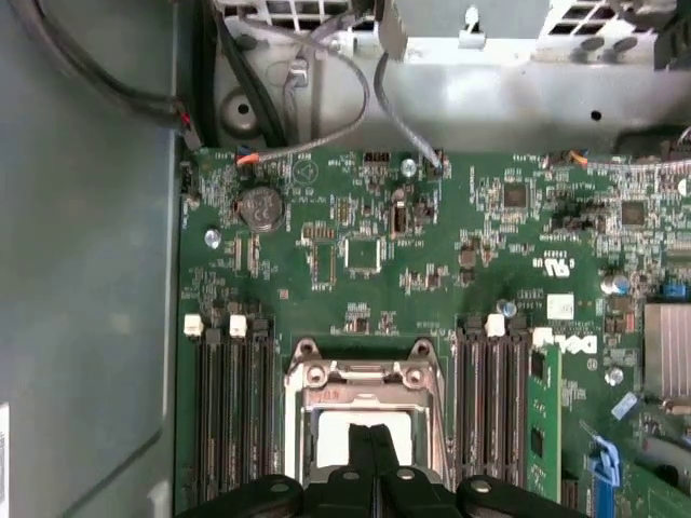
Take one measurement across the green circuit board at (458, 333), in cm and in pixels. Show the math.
Actual span: about 21.9 cm
Edge pixels: (180, 331), (643, 335)
Apparent span = sqrt((643 - 180)^2 + (335 - 331)^2) = 463 px
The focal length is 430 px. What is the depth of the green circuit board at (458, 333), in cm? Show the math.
Distance = focal length * actual span / apparent span = 430 * 21.9 / 463 = 20.3 cm
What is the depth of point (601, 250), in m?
0.206
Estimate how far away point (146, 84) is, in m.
0.173
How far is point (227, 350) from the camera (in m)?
0.201
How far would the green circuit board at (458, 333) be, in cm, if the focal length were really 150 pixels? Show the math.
Distance = focal length * actual span / apparent span = 150 * 21.9 / 463 = 7.1 cm
